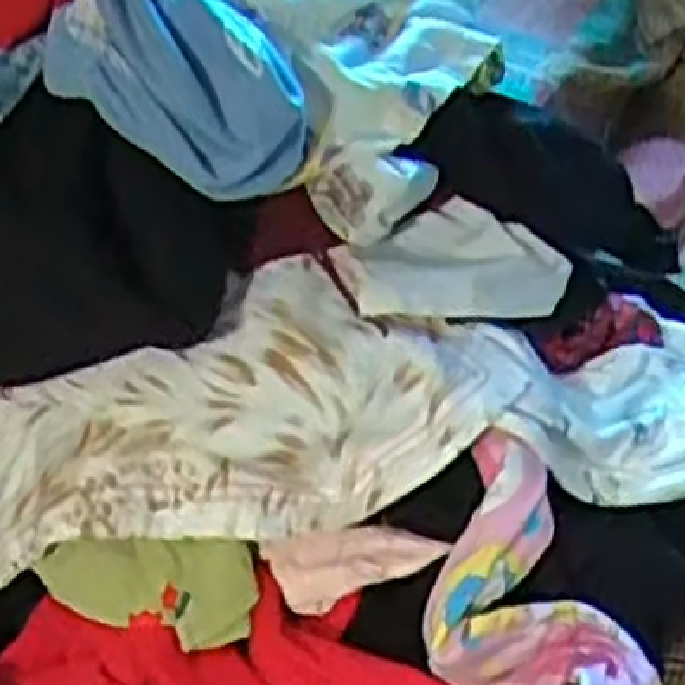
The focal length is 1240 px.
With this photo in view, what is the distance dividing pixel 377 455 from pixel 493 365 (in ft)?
0.228

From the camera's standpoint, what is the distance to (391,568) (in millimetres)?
600

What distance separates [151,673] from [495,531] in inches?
6.67

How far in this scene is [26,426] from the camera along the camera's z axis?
0.602 meters

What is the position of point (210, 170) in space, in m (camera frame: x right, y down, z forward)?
(-0.059, -0.077, 0.547)

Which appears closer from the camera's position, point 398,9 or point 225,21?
point 225,21

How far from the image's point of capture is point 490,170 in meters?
0.626

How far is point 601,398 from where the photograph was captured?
64.5 cm

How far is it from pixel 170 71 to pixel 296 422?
0.169 meters

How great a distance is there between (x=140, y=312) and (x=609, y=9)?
60.0 cm

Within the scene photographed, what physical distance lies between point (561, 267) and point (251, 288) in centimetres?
17.2

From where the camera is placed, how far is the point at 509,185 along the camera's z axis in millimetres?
639

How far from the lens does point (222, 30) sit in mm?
553

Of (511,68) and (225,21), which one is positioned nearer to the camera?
(225,21)

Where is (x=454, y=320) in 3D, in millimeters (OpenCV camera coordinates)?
(54, -11, 599)

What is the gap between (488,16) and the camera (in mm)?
962

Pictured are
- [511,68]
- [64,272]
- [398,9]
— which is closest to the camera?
[64,272]

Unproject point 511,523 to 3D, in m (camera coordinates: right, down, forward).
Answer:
(0.075, 0.080, 0.557)

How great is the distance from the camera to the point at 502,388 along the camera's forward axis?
0.584 meters

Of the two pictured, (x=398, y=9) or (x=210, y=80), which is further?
(x=398, y=9)

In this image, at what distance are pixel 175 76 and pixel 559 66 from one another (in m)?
0.485

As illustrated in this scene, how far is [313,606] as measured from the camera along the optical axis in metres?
0.605

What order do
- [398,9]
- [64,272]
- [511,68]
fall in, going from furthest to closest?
[511,68], [398,9], [64,272]
